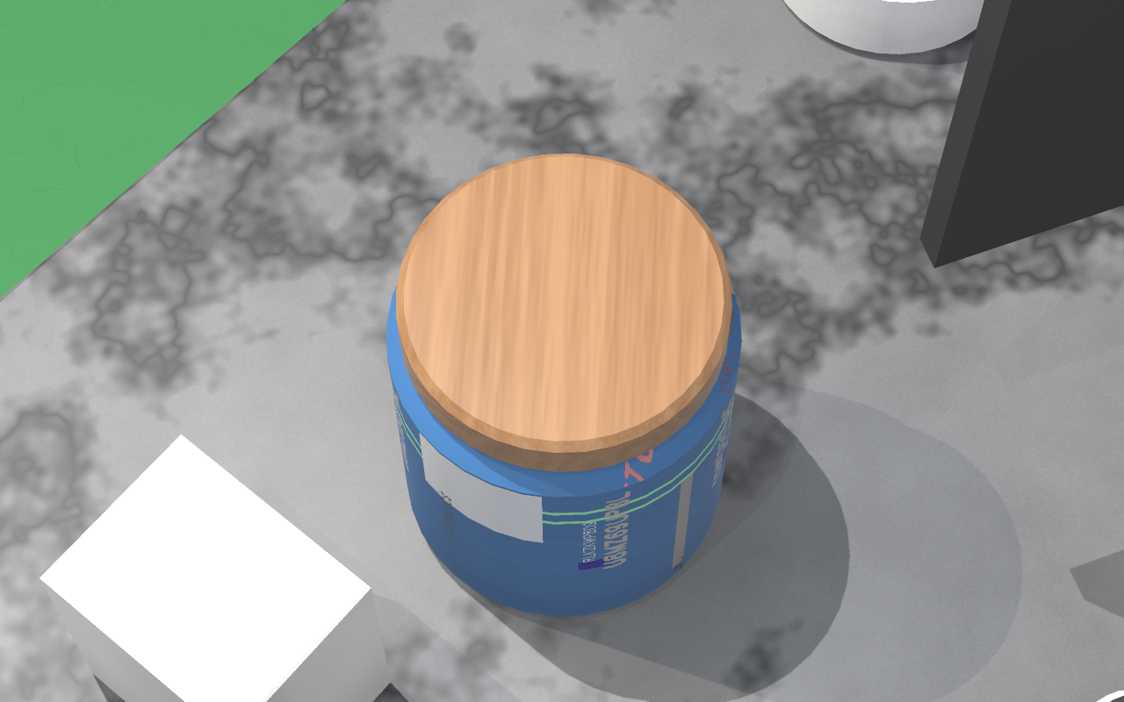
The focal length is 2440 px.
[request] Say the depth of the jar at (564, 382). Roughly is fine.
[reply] approx. 558 mm
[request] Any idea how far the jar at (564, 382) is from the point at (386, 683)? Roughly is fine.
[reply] approx. 121 mm
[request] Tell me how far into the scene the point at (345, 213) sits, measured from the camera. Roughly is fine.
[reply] approx. 700 mm
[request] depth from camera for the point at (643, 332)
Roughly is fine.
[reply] approx. 563 mm
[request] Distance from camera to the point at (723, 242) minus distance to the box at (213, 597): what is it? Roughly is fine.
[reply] approx. 123 mm
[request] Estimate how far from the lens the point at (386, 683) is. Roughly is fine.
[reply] approx. 636 mm
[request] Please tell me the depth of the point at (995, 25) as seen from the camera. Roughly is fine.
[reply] approx. 458 mm
